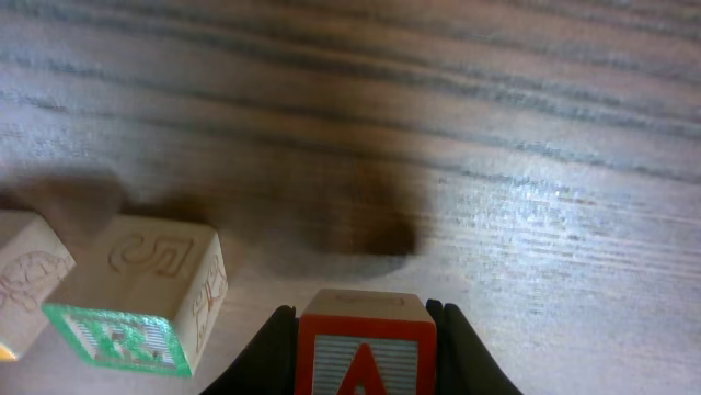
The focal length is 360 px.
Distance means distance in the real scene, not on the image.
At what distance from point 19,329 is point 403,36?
12.3 cm

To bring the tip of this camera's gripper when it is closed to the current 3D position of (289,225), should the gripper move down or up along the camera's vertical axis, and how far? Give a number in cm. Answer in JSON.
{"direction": "up", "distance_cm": 2.7}

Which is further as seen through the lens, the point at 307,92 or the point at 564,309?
the point at 564,309

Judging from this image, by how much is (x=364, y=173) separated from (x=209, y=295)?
0.05 meters

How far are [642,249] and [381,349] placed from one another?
0.264 feet

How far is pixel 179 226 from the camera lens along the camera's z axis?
0.10m

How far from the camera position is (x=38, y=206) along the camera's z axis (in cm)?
10.3

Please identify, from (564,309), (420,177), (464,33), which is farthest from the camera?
(564,309)

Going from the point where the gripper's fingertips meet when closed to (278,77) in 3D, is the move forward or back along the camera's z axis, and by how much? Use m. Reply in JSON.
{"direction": "back", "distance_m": 0.020}

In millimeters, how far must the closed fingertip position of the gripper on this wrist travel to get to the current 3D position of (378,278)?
22

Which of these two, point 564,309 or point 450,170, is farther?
point 564,309

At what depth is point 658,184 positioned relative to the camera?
8.5 cm

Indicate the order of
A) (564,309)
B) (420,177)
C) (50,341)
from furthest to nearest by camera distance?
(50,341)
(564,309)
(420,177)

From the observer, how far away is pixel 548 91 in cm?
7.3

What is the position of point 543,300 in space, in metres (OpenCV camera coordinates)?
(0.063, 0.033, 0.114)

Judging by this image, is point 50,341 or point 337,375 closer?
point 337,375

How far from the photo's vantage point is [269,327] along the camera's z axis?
0.08 m

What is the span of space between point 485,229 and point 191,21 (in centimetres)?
8.6

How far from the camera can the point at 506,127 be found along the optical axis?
0.08 metres

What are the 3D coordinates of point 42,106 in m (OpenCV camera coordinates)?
(-0.072, -0.021, 0.083)

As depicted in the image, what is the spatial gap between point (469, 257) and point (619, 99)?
5.3 centimetres

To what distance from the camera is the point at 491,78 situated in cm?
7.2

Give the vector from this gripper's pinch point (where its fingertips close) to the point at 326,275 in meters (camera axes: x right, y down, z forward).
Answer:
(-0.006, -0.009, 0.019)

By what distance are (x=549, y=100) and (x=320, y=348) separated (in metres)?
0.07

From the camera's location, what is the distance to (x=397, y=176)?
8.8 cm

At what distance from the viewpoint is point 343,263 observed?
0.11 m

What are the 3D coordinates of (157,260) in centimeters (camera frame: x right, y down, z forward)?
(-4.9, 1.6, 9.1)
